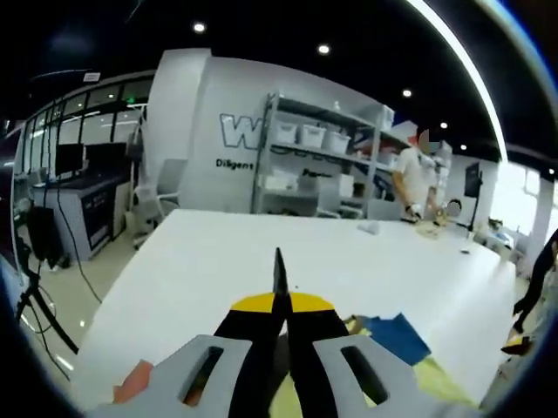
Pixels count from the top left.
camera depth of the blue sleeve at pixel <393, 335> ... 0.9 feet.
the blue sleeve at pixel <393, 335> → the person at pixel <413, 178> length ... 4.8 feet.
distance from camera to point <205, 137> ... 7.3 feet.
